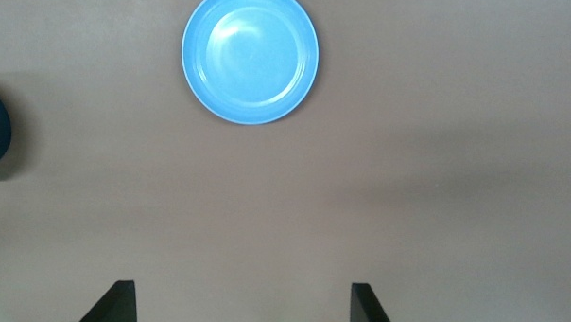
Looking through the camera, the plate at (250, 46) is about 21.4 in away.
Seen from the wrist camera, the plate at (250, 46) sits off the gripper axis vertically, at 7.0 in up.
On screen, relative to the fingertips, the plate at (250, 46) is higher.
